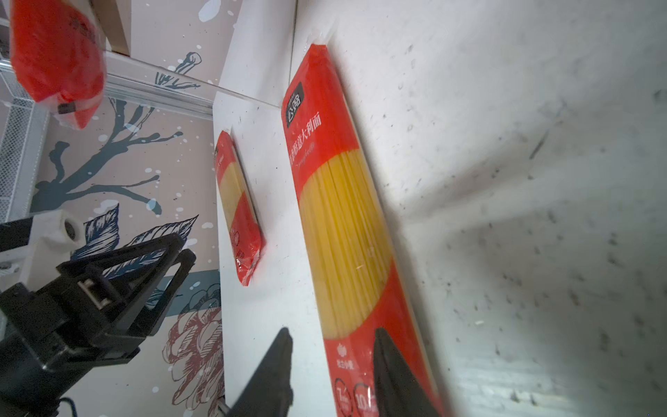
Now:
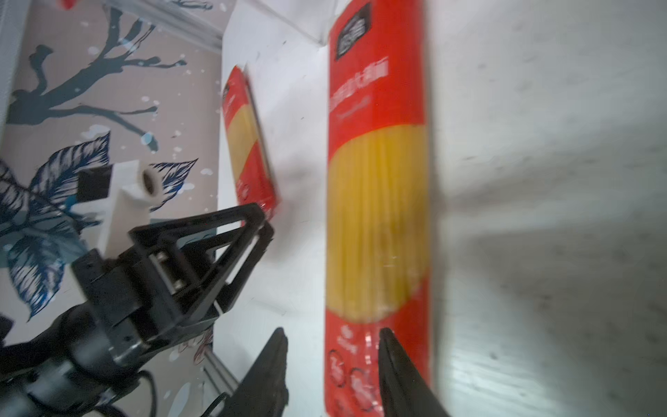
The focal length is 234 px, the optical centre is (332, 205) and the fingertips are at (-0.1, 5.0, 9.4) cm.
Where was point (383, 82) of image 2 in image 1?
[320, 129]
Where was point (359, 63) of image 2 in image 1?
[302, 123]
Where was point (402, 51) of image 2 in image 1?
[329, 108]
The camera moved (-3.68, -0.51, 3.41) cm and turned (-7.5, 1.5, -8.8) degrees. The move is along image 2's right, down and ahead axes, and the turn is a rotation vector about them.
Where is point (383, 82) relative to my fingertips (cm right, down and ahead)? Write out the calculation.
Match in image 1: (320, 129)
Lens distortion: small
Without the rotation = (320, 129) rotated by (7.5, -1.5, 8.8) degrees = (328, 92)
Disparity in x = 328 − 383 = -55 px
Pixels from centre = 328 − 332 = -4 px
Depth = (focal length × move right − pixels from centre × move ahead) ÷ disparity = (234 × (-3.68) − (-4) × 3.41) ÷ (-55) = (-861.12 − (-13.64)) ÷ (-55) = -847.48 ÷ (-55) = 15.4 cm
Right of the camera ≈ 3.3 cm
Down from the camera ≈ -7.6 cm
Offset = (right, down, depth) − fingertips = (3.3, -7.6, 15.4) − (-0.1, 5.0, 9.4) = (3.4, -12.6, 6.0) cm
Is that point where the fingertips would close? no
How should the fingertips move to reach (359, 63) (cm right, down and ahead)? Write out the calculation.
Match in image 1: (302, 123)
Lens distortion: small
Without the rotation = (302, 123) rotated by (7.5, -1.5, 8.8) degrees = (310, 82)
Disparity in x = 310 − 359 = -49 px
Pixels from centre = 310 − 332 = -22 px
Depth = (focal length × move right − pixels from centre × move ahead) ÷ disparity = (234 × (-3.68) − (-22) × 3.41) ÷ (-49) = (-861.12 − (-75.02)) ÷ (-49) = -786.1 ÷ (-49) = 16.0 cm
Right of the camera ≈ 1.8 cm
Down from the camera ≈ -9.0 cm
Offset = (right, down, depth) − fingertips = (1.8, -9.0, 16.0) − (-0.1, 5.0, 9.4) = (1.9, -14.0, 6.6) cm
Is that point where the fingertips would close? no
